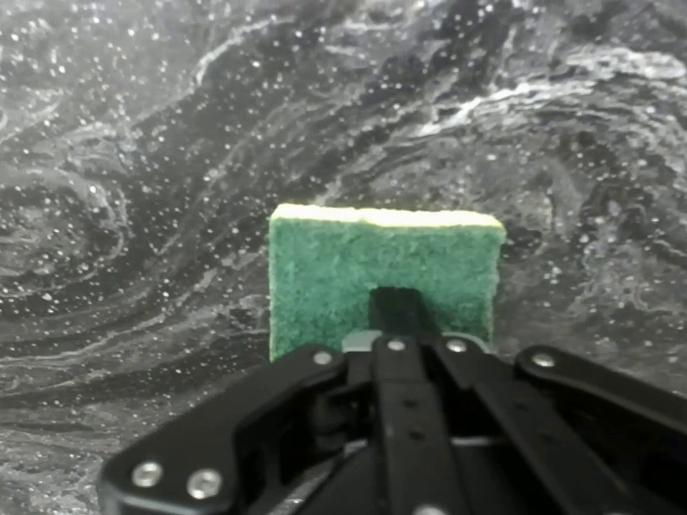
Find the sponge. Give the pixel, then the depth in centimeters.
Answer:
(378, 258), 16.4 centimeters

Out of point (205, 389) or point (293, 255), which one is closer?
point (293, 255)

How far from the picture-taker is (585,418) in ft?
0.383

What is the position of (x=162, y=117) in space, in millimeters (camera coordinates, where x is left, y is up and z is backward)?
(57, 44, -162)

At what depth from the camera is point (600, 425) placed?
114 millimetres

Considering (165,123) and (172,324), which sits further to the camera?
(172,324)

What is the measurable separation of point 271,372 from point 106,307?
105 mm

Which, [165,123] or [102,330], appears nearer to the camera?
[165,123]

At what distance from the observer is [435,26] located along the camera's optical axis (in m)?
0.149

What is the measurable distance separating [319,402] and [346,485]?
0.032m

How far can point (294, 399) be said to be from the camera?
4.19 inches

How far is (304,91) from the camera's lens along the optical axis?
6.18 inches

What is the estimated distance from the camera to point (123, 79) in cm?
15.8

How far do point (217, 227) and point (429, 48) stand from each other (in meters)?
0.086

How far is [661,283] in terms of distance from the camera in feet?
0.576

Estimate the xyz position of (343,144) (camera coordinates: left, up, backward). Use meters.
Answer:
(0.000, 0.035, -0.162)

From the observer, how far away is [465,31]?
149 mm

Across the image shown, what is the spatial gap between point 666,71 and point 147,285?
6.83 inches
